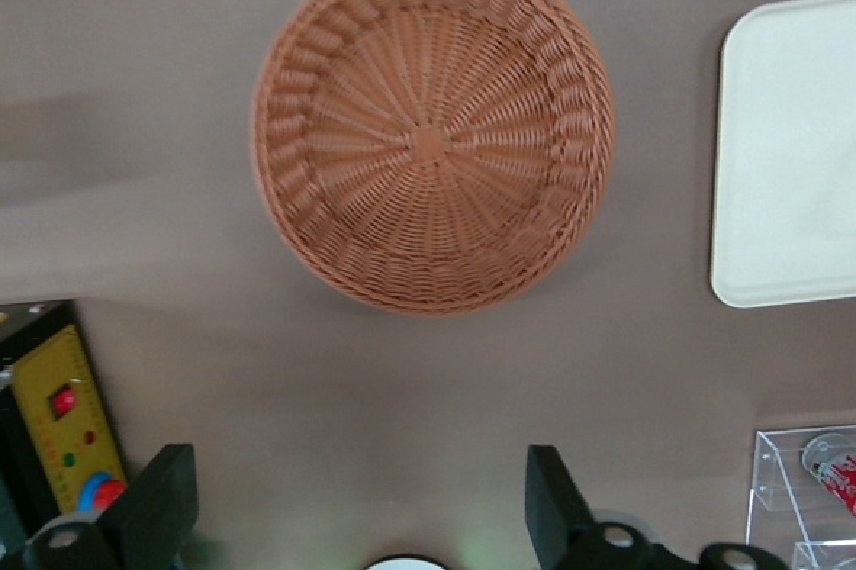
How should the jaws travel relative to themselves to get to the basket seen at (434,121)? Roughly is fine.
Right by 4 centimeters; up by 13 centimeters; forward by 36 centimeters.
